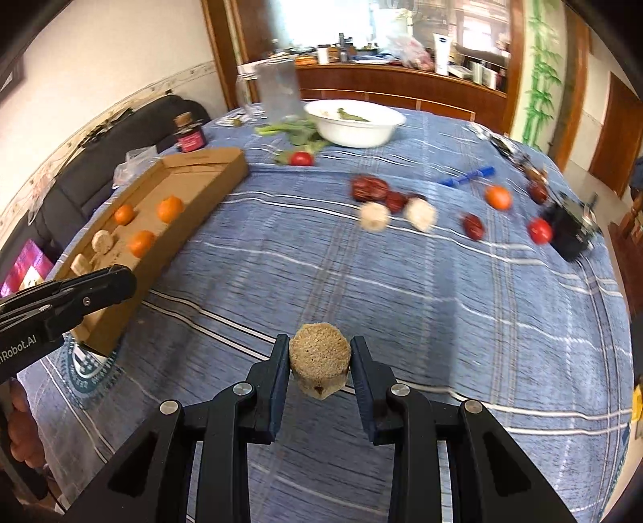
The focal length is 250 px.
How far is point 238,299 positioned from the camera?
19.6cm

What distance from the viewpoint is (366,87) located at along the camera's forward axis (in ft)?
2.298

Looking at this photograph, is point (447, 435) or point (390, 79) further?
point (390, 79)

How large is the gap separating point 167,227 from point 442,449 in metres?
0.296

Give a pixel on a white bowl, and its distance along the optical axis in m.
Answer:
[377, 135], 0.301 m

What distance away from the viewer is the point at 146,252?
194mm

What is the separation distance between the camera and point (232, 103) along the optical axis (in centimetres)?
120.1

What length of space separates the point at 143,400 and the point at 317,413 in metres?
0.142

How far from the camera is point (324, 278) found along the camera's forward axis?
200 millimetres

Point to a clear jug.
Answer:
(277, 91)

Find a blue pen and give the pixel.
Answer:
(466, 176)

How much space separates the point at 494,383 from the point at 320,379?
0.130 m

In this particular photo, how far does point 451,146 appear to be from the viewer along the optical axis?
0.330 metres

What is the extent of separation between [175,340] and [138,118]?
4.391ft

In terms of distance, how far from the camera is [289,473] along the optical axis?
0.114m

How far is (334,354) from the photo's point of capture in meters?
0.107

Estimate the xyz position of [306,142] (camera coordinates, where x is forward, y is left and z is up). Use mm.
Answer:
(347, 19, 213)

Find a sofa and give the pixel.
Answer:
(100, 161)

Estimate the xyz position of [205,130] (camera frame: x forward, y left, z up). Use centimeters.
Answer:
(49.4, 28.2, 36.8)

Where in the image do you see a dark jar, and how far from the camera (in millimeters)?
(190, 137), 400 millimeters

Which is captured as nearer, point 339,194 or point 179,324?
point 179,324

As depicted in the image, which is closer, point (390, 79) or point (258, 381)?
point (258, 381)
